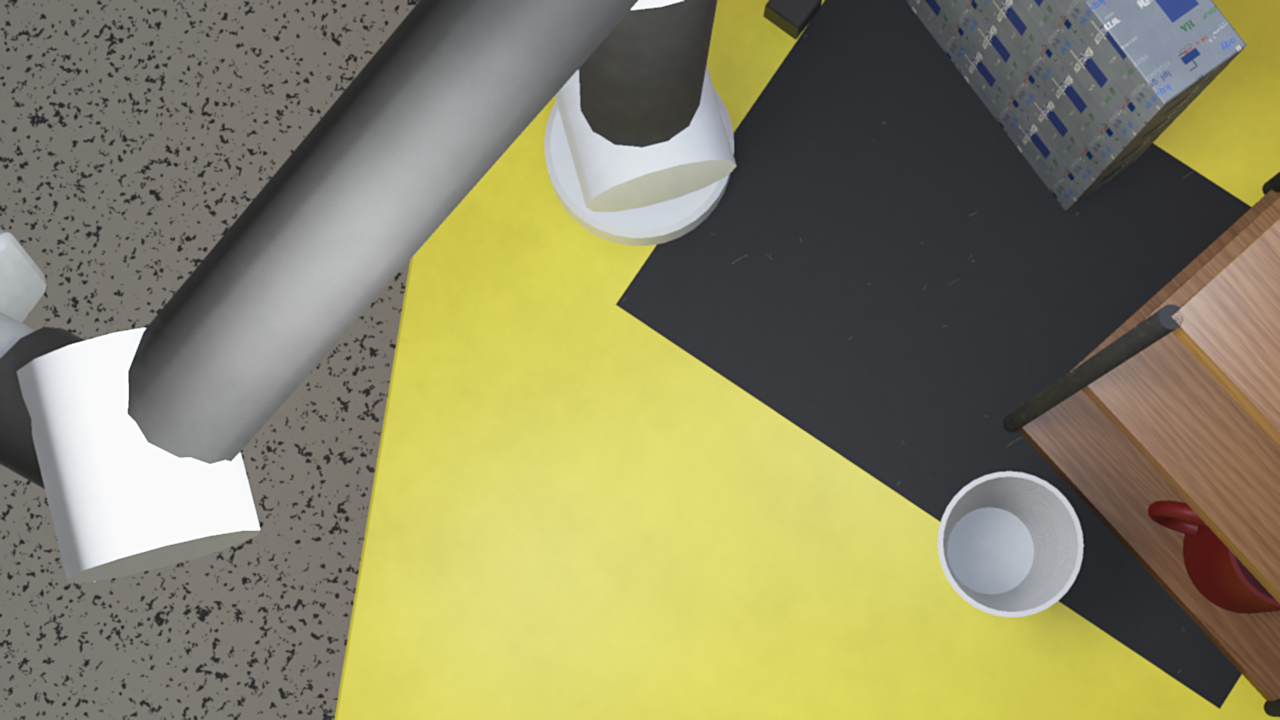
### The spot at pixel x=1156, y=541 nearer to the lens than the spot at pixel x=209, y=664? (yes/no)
yes

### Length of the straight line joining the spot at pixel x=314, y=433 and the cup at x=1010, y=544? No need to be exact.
1.0 m

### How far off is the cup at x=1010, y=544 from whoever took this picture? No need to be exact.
1.4 m

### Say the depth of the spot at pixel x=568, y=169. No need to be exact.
1.4 m

